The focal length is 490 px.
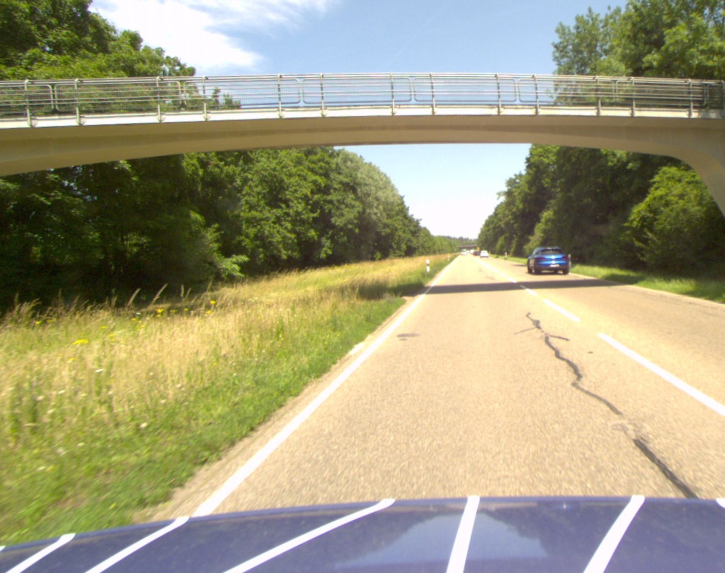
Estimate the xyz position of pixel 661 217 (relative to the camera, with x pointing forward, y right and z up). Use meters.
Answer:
(20.50, 14.26, 3.24)

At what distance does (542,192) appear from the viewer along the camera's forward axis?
6472 centimetres

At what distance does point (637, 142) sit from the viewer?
1504 centimetres

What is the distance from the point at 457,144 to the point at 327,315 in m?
8.35

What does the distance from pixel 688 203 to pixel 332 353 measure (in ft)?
62.6

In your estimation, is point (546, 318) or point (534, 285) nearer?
point (546, 318)

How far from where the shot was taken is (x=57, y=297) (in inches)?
929

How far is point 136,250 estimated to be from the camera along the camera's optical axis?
3077 cm

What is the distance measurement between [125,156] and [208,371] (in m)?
12.1

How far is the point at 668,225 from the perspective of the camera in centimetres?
2138

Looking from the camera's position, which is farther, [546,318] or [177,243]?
[177,243]

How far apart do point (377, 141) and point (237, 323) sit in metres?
9.35

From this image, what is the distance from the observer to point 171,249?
103 feet

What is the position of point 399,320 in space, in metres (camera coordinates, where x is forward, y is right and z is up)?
(12.02, 1.02, -0.82)

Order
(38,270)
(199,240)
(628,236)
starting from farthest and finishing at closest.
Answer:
(199,240) > (38,270) > (628,236)

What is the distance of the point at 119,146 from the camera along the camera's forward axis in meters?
16.5

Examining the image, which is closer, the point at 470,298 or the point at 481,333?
the point at 481,333

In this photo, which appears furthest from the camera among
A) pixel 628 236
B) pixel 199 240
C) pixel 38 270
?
pixel 199 240

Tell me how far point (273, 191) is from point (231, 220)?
1075cm

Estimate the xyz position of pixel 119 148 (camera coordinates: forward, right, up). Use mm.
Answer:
(16486, -6981, 4216)

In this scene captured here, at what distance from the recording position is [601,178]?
3672cm

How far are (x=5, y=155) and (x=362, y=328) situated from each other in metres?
13.0

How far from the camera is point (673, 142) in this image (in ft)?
48.9
